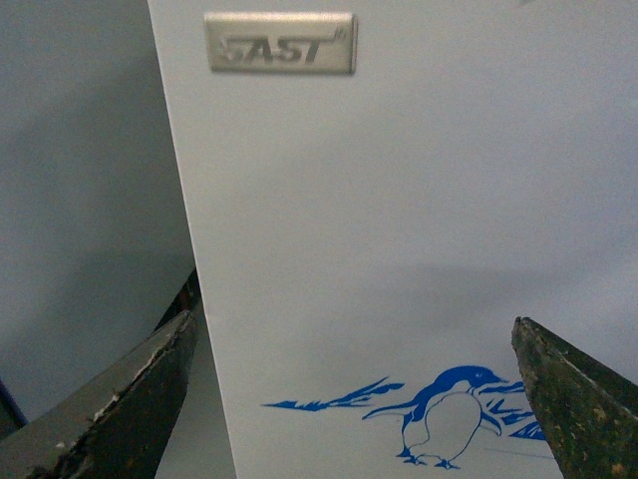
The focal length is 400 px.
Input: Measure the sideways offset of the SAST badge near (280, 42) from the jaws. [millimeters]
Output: Approximately 26 mm to the left.
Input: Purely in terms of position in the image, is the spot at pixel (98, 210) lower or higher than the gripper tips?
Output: In the image, the spot at pixel (98, 210) appears higher than the gripper tips.
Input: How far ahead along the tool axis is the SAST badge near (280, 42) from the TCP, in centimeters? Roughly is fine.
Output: Looks like 12 cm.
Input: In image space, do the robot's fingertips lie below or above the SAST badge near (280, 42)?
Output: The robot's fingertips appear below the SAST badge near (280, 42) in the picture.
